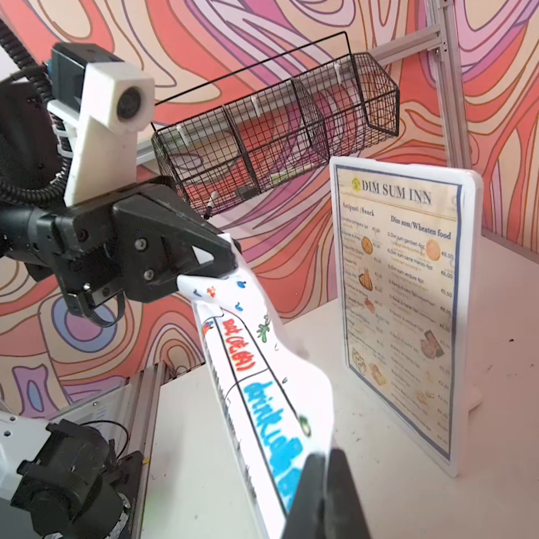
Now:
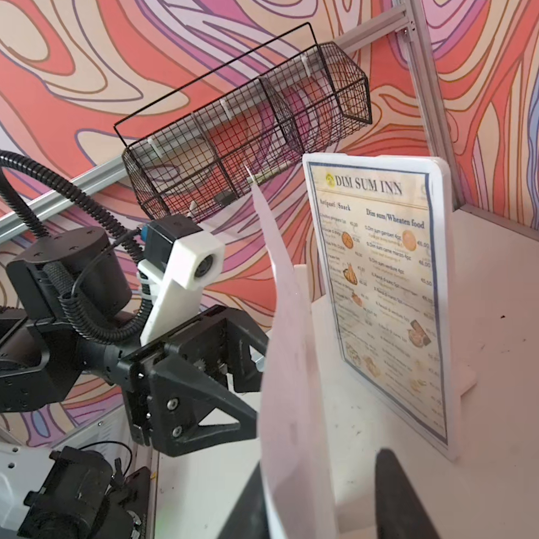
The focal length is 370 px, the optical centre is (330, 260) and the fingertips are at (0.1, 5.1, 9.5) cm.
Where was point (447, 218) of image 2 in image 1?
[475, 232]
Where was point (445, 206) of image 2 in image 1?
[475, 219]
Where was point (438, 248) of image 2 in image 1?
[463, 260]
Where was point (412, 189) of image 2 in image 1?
[442, 199]
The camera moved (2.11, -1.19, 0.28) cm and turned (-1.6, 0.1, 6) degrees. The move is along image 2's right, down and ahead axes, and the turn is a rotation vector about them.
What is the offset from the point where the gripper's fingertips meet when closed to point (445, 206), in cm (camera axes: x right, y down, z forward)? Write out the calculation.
Same point in image 1: (475, 219)
Lens distortion: small
With the camera's turn undone = (475, 219) rotated by (1.6, -0.1, -6) degrees = (469, 194)
Shift in x = 469 - 445 = 24 px
Pixels from centre = 469 - 330 = 139 px
Depth = (focal length * move right - pixels from centre * move ahead) / shift = (370 * 2.11 - 139 * 0.28) / 24 = (780.7 - 38.92) / 24 = 741.78 / 24 = 30.9 cm
Right of the camera ~ 9.7 cm
Down from the camera ~ -4.2 cm
From the fingertips = (right, down, depth) - fingertips = (9.7, -4.2, 30.9) - (0.1, 5.1, 9.5) = (9.6, -9.3, 21.4) cm
Is that point where the fingertips would close? no
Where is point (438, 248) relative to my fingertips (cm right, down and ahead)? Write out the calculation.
Same point in image 1: (463, 260)
Lens distortion: small
With the camera's turn undone = (463, 260) rotated by (1.6, -0.1, -6) degrees = (461, 236)
Shift in x = 461 - 438 = 23 px
Pixels from centre = 461 - 330 = 131 px
Depth = (focal length * move right - pixels from centre * move ahead) / shift = (370 * 2.11 - 131 * 0.28) / 23 = (780.7 - 36.68) / 23 = 744.02 / 23 = 32.3 cm
Right of the camera = (x - centre x) * depth / focal length = (438 - 330) * 32.3 / 370 = 9.4 cm
Down from the camera = (y - centre y) * depth / focal length = (248 - 260) * 32.3 / 370 = -1.0 cm
From the fingertips = (right, down, depth) - fingertips = (9.4, -1.0, 32.3) - (0.1, 5.1, 9.5) = (9.3, -6.1, 22.8) cm
Is that point where the fingertips would close? no
